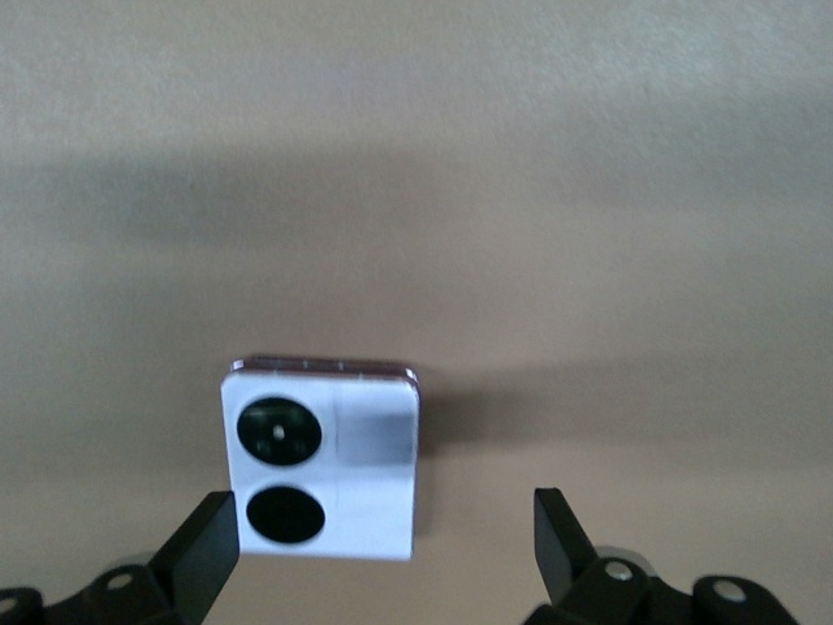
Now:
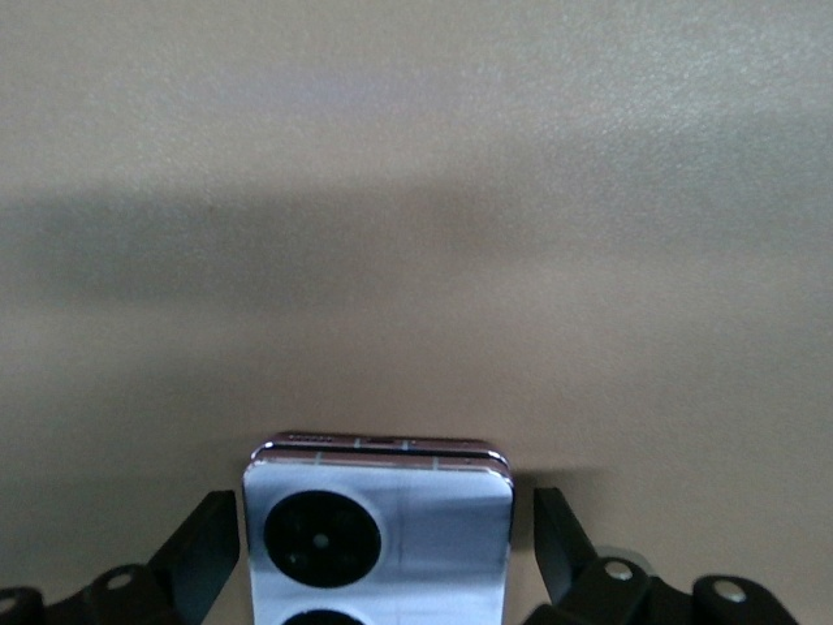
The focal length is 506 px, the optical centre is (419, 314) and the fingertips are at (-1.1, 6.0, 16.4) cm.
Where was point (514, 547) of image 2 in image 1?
[427, 444]
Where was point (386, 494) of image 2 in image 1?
[324, 399]
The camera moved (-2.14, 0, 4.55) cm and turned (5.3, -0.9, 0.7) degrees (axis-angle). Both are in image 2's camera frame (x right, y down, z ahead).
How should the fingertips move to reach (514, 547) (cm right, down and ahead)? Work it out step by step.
Match in image 1: (427, 444)
Lens distortion: small
Without the rotation = (427, 444) rotated by (-5.3, 0.9, -0.7) degrees = (437, 495)
Disparity in x = 437 - 514 = -77 px
Pixels from centre = 437 - 419 = 18 px
Depth = (focal length * move right - pixels from centre * move ahead) / disparity = (506 * (-2.14) - 18 * 4.55) / (-77) = (-1082.84 - 81.9) / (-77) = -1164.74 / (-77) = 15.1 cm
Right of the camera = (x - centre x) * depth / focal length = (514 - 419) * 15.1 / 506 = 2.8 cm
Down from the camera = (y - centre y) * depth / focal length = (547 - 314) * 15.1 / 506 = 7.0 cm
Offset = (right, down, depth) - fingertips = (2.8, 7.0, 15.1) - (-1.1, 6.0, 16.4) = (3.9, 1.0, -1.3) cm
If I closed now, would that point be between the fingertips? maybe
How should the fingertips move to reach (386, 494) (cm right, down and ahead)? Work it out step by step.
Match in image 1: (324, 399)
Lens distortion: small
Without the rotation = (324, 399) rotated by (-5.3, 0.9, -0.7) degrees = (332, 449)
Disparity in x = 332 - 386 = -54 px
Pixels from centre = 332 - 419 = -87 px
Depth = (focal length * move right - pixels from centre * move ahead) / disparity = (506 * (-2.14) - (-87) * 4.55) / (-54) = (-1082.84 - (-395.85)) / (-54) = -686.99 / (-54) = 12.7 cm
Right of the camera = (x - centre x) * depth / focal length = (386 - 419) * 12.7 / 506 = -0.8 cm
Down from the camera = (y - centre y) * depth / focal length = (494 - 314) * 12.7 / 506 = 4.5 cm
Offset = (right, down, depth) - fingertips = (-0.8, 4.5, 12.7) - (-1.1, 6.0, 16.4) = (0.3, -1.5, -3.7) cm
If I closed now, would that point be between the fingertips? no
